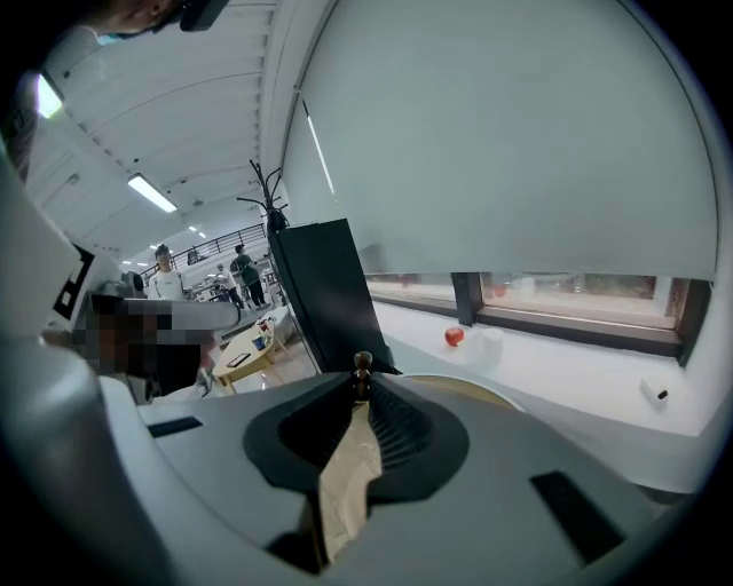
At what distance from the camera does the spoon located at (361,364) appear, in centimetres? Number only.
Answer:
10.9
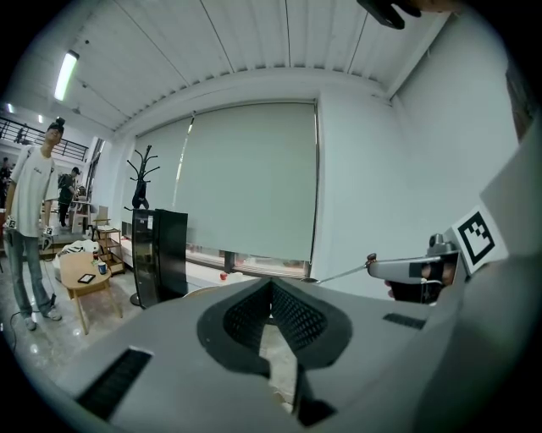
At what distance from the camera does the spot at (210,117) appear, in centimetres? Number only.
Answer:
143.8
